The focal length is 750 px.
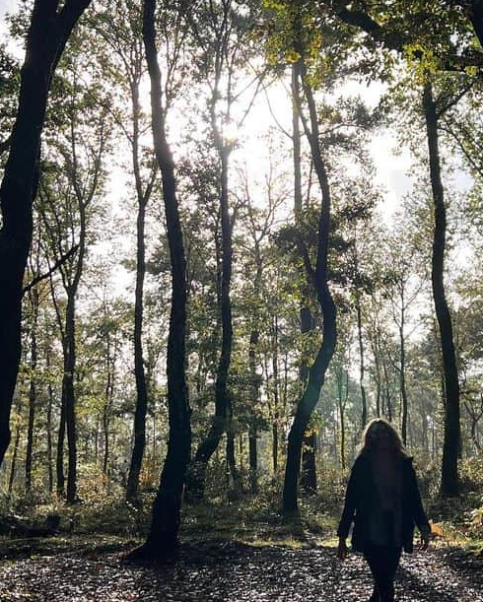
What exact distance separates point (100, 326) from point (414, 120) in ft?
58.5

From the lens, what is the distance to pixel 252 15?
23379mm

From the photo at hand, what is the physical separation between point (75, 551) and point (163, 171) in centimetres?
789

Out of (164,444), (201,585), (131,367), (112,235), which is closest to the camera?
(201,585)

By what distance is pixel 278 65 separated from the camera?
1476cm

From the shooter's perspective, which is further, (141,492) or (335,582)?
(141,492)

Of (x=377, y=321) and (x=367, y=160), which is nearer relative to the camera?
(x=367, y=160)

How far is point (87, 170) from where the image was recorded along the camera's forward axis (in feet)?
100

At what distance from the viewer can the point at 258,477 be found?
115 ft

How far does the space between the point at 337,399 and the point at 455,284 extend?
81.2 ft

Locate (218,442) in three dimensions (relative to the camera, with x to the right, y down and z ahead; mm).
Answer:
(-632, 4200, 22993)

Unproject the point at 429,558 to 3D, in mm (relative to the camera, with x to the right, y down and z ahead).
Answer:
(3371, 4557, 13493)

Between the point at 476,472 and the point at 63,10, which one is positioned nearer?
the point at 63,10

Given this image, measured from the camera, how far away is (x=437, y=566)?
41.3 feet

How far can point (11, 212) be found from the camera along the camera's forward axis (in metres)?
9.21

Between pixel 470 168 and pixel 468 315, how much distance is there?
21771 mm

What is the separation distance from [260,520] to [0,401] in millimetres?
12551

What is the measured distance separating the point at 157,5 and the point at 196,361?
1583 cm

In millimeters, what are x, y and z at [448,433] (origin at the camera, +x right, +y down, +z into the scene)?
(6064, 3831, 21842)

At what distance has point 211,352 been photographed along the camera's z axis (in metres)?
28.4

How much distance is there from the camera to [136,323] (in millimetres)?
27452

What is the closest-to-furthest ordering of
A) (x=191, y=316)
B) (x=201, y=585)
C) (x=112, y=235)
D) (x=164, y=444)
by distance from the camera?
(x=201, y=585), (x=191, y=316), (x=112, y=235), (x=164, y=444)

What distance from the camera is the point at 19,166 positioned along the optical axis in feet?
30.4
